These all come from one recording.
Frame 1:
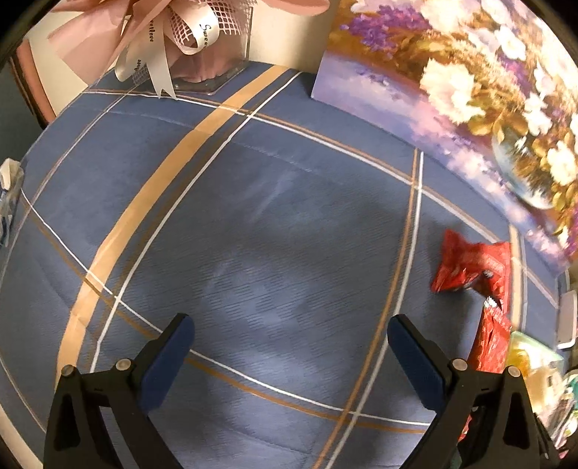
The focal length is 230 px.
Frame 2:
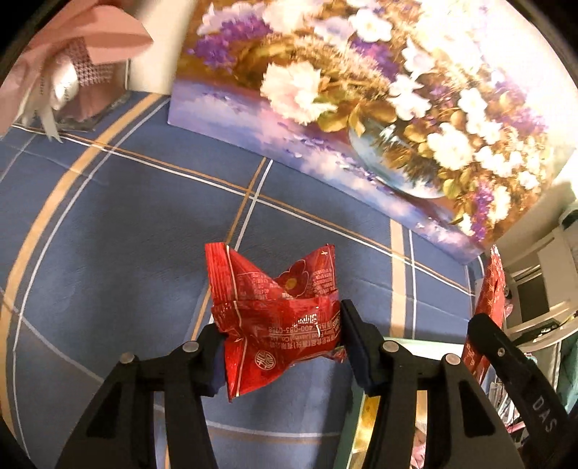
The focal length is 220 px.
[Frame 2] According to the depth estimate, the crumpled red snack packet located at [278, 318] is 0.084 m from the camera.
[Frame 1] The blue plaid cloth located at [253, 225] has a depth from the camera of 0.173 m.
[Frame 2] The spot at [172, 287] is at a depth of 0.165 m.
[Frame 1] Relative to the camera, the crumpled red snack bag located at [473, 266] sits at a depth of 0.138 m.
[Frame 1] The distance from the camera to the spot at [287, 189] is 0.190 m.
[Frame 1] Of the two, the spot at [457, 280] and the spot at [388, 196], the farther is the spot at [388, 196].
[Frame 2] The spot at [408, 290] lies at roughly 0.259 m from the camera.
